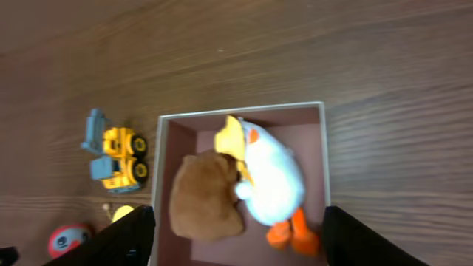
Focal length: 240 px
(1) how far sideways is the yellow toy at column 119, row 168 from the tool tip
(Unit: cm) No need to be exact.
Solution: left by 18 centimetres
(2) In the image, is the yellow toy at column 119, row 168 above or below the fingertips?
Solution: above
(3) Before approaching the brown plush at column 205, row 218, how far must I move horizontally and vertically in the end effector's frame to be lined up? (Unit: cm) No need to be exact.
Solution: left by 3 centimetres / down by 13 centimetres
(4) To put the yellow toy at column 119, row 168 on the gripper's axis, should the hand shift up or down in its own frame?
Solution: down
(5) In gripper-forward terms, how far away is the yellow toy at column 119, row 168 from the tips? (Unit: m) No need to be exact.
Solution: 0.24 metres
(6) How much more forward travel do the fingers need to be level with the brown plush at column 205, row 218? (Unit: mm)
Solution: 137 millimetres
